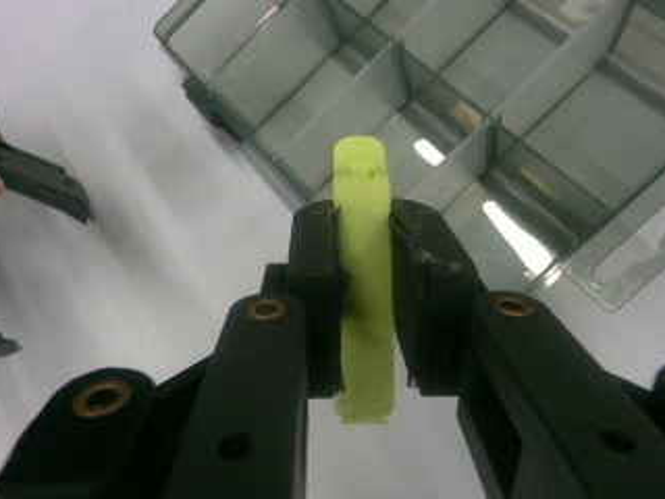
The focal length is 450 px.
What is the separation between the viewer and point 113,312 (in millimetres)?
232

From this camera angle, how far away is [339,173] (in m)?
0.097

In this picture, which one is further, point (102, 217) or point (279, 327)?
point (102, 217)

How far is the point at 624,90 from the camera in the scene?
0.583 feet

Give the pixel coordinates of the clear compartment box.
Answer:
(470,115)

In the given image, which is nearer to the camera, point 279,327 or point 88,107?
point 279,327

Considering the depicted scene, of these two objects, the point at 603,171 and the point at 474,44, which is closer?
the point at 603,171

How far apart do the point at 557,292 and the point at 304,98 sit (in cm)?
14.4

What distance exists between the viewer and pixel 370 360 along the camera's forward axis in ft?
0.309

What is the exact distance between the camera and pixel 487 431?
6.7cm

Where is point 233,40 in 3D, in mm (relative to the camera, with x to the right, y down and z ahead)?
(-50, -106, 228)

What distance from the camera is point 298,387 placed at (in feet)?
0.181

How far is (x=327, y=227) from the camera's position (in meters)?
0.088

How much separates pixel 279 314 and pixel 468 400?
0.110ft

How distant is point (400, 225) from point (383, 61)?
105 millimetres

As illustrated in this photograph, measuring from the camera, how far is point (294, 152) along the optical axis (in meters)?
0.175

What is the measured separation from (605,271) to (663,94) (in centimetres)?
8.8

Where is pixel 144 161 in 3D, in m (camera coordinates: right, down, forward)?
(-0.104, -0.049, 0.248)
